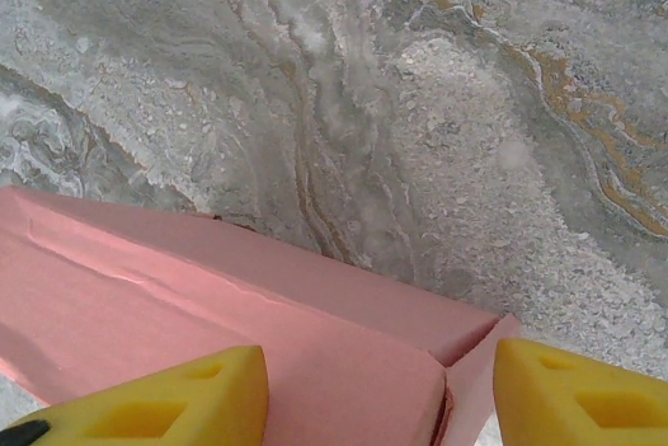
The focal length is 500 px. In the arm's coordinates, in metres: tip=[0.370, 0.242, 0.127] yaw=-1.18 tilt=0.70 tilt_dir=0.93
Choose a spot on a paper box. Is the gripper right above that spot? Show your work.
Paper box: at (92, 295)
Where the gripper would land: (385, 363)
Gap right in the picture ≈ -0.075 m
Gap up in the picture ≈ 0.012 m
Picture right, in the arm's axes = (cos(yaw), sin(yaw)) = (cos(-1.18), sin(-1.18)) = (0.381, -0.925)
Picture up, in the arm's axes = (-sin(yaw), cos(yaw)) = (0.925, 0.381)
Move = gap right · picture right + gap up · picture up = -0.075 · (0.381, -0.925) + 0.012 · (0.925, 0.381) = (-0.017, 0.074) m
Target = tip + move = (0.370, 0.242) + (-0.017, 0.074) = (0.353, 0.316) m
Length of the move = √((-0.017)² + 0.074²) = 0.076 m
Lined up (within 0.02 m)? 0.076 ≥ 0.02, so no
